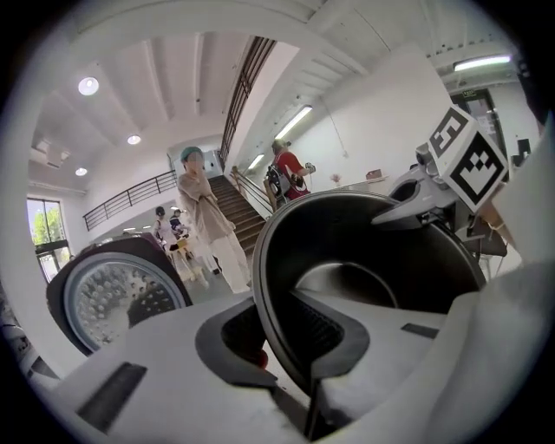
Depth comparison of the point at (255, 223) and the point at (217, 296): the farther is the point at (255, 223).
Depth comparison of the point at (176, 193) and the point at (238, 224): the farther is the point at (176, 193).
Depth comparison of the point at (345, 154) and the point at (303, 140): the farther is the point at (303, 140).
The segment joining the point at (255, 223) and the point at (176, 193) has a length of 4.23 meters.
